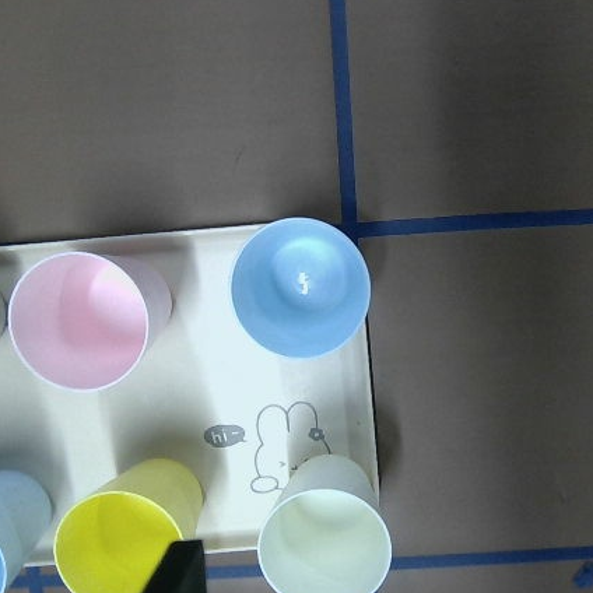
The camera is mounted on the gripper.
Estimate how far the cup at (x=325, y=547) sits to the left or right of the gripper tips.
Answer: 0.037 m to the left, approximately.
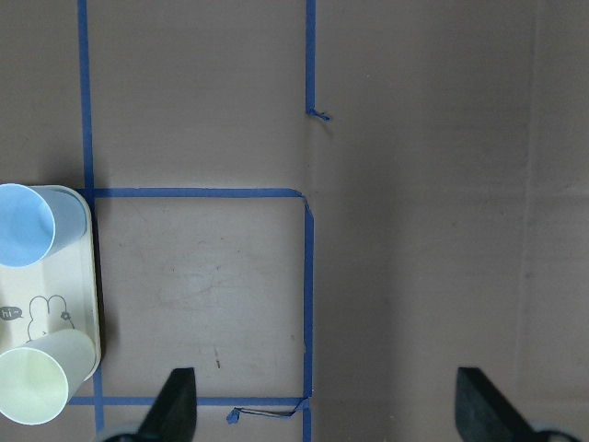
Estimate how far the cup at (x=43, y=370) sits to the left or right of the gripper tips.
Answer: 0.295 m to the left, approximately.
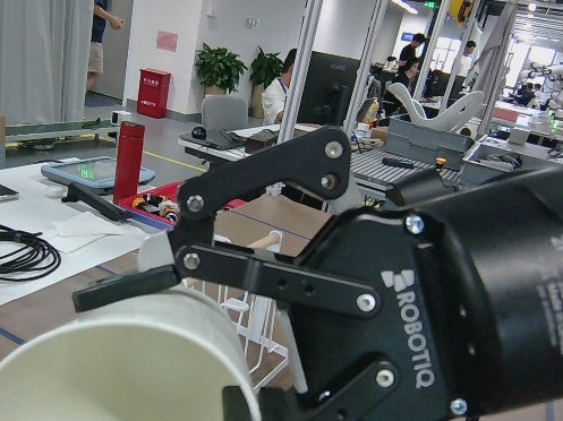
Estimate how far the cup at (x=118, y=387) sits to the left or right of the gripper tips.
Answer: 0.053 m to the left, approximately.
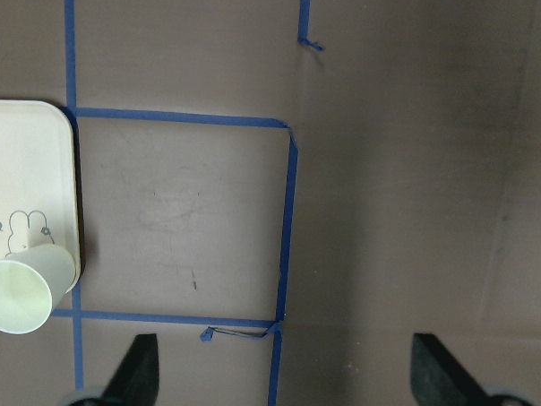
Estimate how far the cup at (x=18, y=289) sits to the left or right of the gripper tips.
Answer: 0.274 m to the left, approximately.
